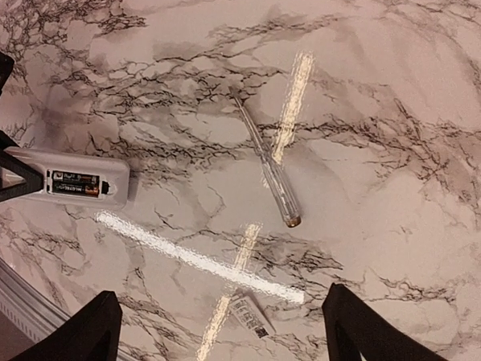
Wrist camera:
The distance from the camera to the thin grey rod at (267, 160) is 23 cm.
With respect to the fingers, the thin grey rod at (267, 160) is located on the right.
